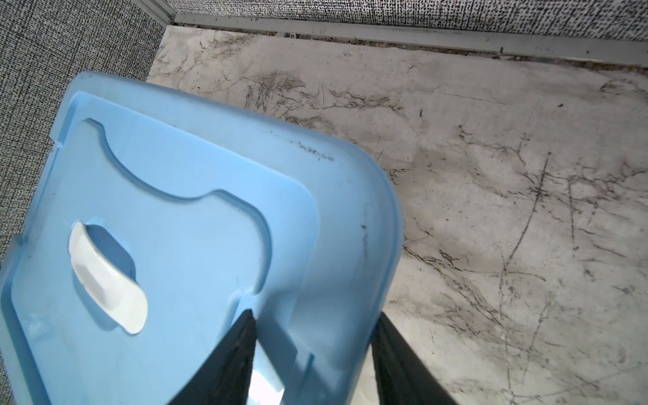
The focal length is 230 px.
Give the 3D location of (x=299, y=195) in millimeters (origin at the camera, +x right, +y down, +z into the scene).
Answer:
(-6, 1, 94)

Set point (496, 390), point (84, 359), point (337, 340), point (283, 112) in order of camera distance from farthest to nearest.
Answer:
point (283, 112) > point (496, 390) > point (84, 359) > point (337, 340)

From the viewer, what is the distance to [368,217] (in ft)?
0.258

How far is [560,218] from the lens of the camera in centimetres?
18.9

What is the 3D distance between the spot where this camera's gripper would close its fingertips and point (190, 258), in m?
0.073

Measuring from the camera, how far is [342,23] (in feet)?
1.095

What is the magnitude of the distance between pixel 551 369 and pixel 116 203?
1.140 feet

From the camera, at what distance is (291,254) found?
9.4 cm

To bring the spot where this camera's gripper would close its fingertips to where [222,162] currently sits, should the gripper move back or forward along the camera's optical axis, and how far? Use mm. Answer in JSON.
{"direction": "forward", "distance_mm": 22}

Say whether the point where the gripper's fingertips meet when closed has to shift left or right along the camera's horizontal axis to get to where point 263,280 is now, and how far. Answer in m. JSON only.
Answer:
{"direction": "left", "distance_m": 0.022}

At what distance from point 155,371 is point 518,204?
0.292 m

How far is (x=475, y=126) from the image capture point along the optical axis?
0.225 meters

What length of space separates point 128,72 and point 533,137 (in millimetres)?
775

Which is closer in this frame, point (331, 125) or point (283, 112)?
point (331, 125)

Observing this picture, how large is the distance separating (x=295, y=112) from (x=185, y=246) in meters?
0.247

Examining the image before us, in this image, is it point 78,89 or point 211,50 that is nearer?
point 78,89

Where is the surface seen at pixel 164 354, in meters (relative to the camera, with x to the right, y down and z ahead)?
(-0.081, 0.081, 0.123)

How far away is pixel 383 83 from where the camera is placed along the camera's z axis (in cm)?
27.4

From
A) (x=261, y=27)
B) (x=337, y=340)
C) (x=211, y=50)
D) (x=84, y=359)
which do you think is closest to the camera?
(x=337, y=340)

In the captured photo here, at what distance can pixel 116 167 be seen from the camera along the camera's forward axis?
164 millimetres

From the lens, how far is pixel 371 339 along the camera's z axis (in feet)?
0.275

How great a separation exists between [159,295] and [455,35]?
35.9cm

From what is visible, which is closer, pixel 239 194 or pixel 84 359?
pixel 239 194

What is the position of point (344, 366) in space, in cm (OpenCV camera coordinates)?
(1.0, 5.4, 7.5)

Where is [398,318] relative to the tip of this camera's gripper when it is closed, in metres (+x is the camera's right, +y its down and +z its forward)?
(0.086, 0.067, 0.134)

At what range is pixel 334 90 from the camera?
0.302 metres

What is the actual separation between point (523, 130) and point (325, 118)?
0.669ft
